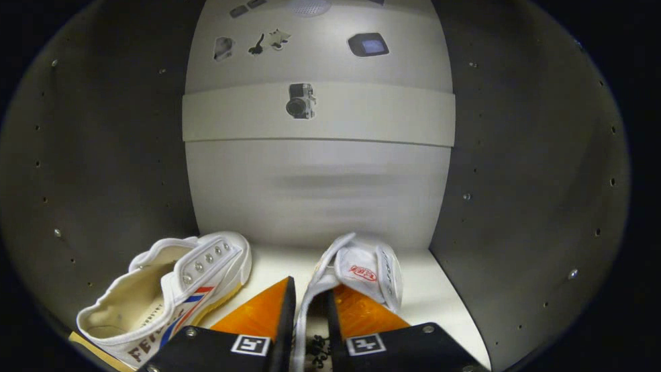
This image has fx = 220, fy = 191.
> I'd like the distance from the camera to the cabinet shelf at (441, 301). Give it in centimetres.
17.2cm
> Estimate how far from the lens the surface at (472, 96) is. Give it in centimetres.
16.9cm
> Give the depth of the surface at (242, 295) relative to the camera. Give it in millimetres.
179mm
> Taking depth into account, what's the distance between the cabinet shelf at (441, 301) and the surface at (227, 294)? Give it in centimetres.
20.6cm
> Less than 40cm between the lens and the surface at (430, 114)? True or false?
True
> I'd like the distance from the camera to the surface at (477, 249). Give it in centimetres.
16.3cm
